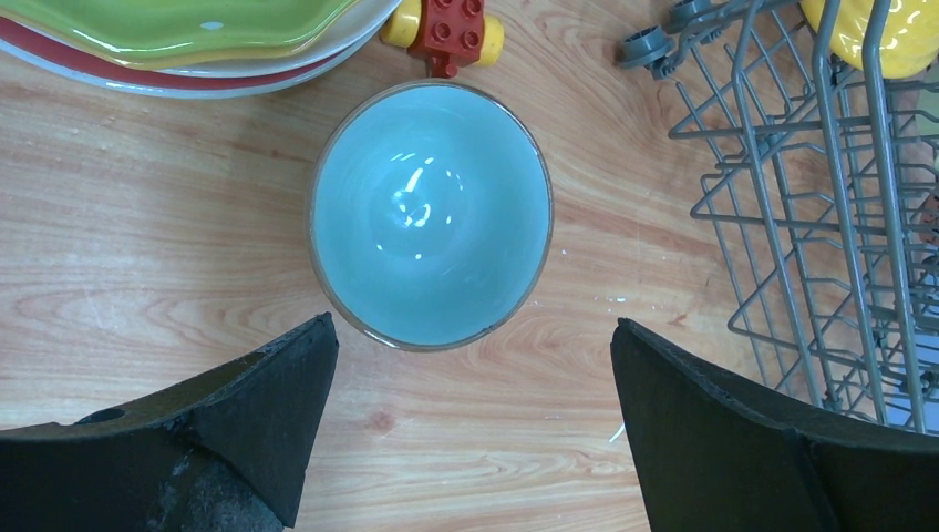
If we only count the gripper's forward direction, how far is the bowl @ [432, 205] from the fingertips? Looks like 9.7 centimetres.
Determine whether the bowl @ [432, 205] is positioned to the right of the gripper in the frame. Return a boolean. False
